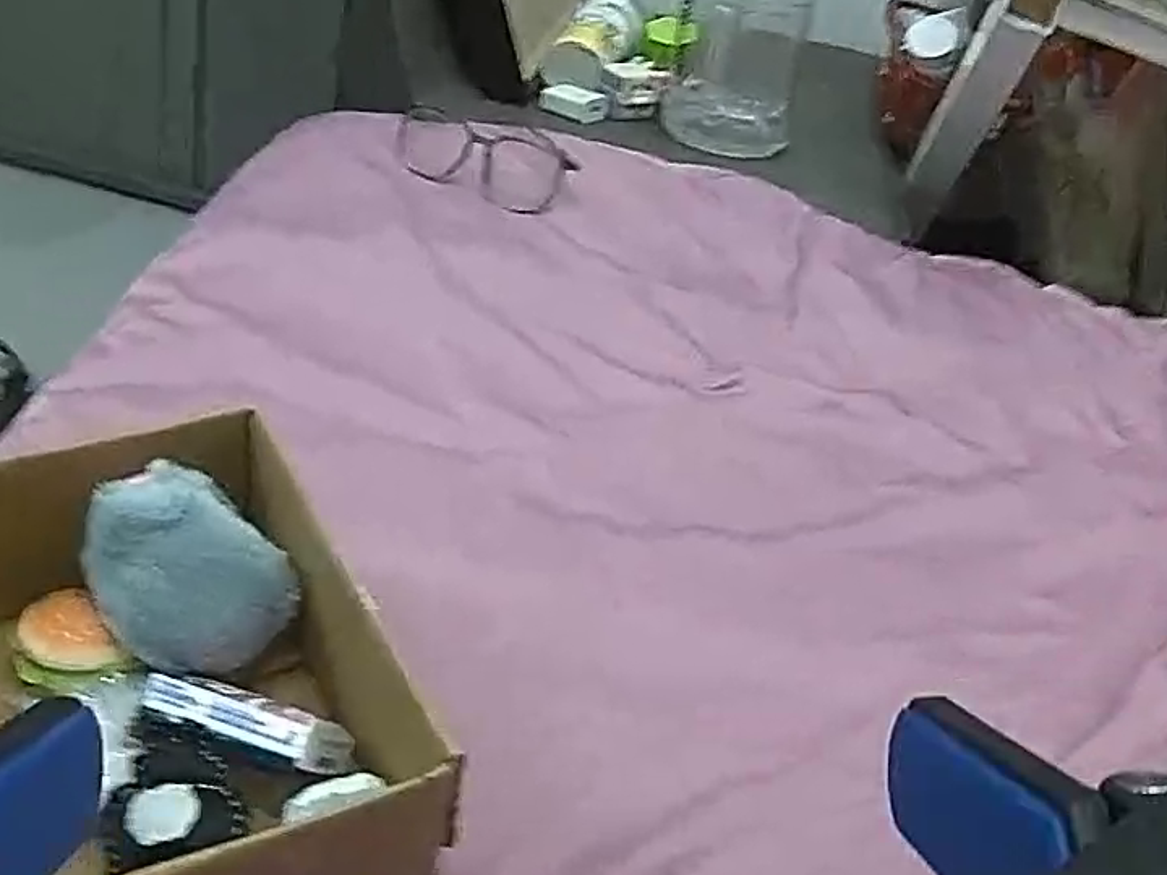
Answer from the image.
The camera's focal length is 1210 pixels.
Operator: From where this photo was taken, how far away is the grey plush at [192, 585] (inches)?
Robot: 18.3 inches
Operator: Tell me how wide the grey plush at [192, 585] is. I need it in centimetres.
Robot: 9.5 centimetres
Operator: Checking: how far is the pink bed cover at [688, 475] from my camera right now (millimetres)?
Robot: 657 millimetres
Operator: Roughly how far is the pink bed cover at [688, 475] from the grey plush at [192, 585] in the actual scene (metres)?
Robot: 0.298 metres
